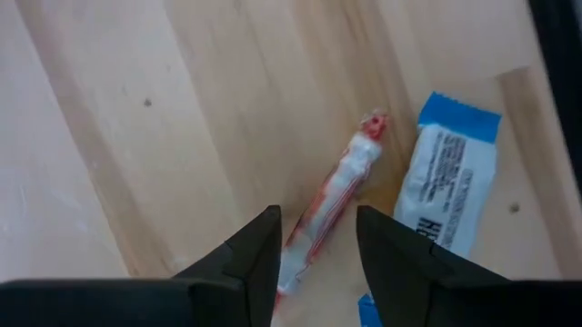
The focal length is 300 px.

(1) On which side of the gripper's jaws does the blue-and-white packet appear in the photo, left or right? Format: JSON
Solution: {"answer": "right"}
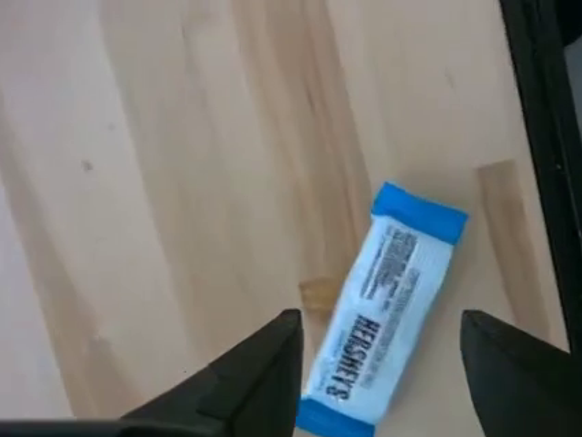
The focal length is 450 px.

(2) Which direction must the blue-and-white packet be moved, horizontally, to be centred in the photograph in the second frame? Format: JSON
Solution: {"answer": "left"}
